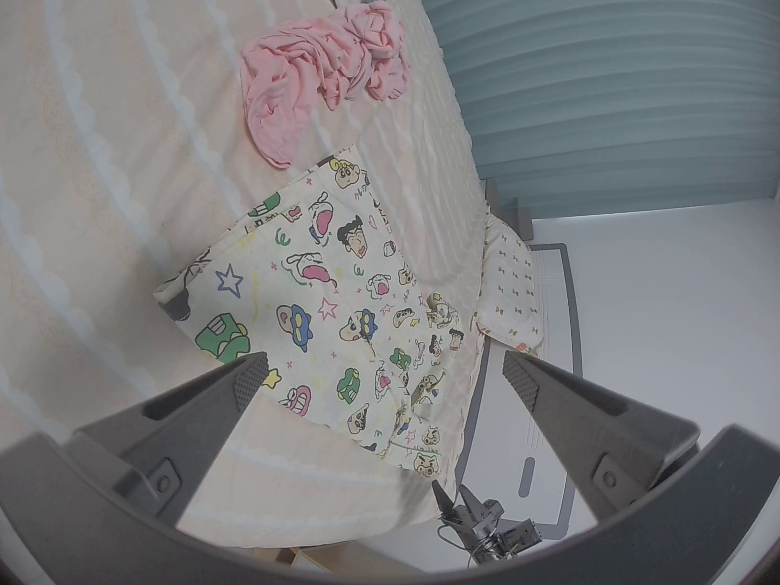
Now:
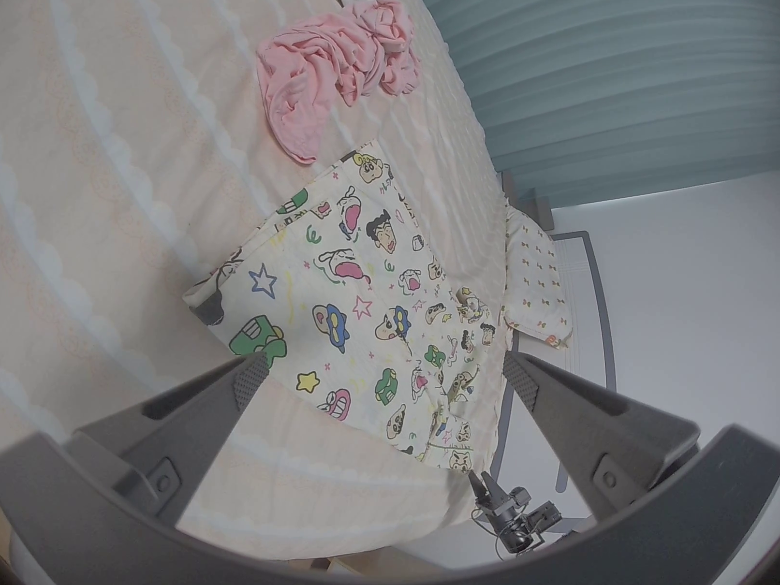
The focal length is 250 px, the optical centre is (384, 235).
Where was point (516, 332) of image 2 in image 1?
[488, 338]
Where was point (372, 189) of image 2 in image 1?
[346, 195]
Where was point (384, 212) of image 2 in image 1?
[357, 218]
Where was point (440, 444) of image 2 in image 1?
[402, 443]
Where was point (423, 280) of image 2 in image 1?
[392, 285]
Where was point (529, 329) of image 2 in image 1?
[500, 336]
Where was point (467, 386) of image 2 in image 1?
[432, 389]
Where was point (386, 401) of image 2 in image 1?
[349, 399]
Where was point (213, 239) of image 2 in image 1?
[185, 238]
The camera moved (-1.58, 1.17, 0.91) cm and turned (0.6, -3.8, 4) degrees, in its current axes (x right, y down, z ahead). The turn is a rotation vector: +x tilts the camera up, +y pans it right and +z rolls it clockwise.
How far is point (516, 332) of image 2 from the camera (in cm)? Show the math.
Match in image 1: (488, 338)
Lens distortion: too large to triangulate
Depth by eye ≈ 107.2 cm
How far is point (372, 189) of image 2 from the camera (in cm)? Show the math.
Match in image 1: (346, 195)
Lens distortion: small
Corrected for the turn = (346, 195) rotated by (-0.6, 3.8, -4) degrees = (360, 200)
Parallax in x = 360 - 372 = -12 px
Pixels from centre = 360 - 384 = -24 px
Depth = (focal length * move right - pixels from centre * move ahead) / parallax = (250 * (-1.58) - (-24) * 0.91) / (-12) = (-395 - (-21.84)) / (-12) = -373.16 / (-12) = 31.1 cm
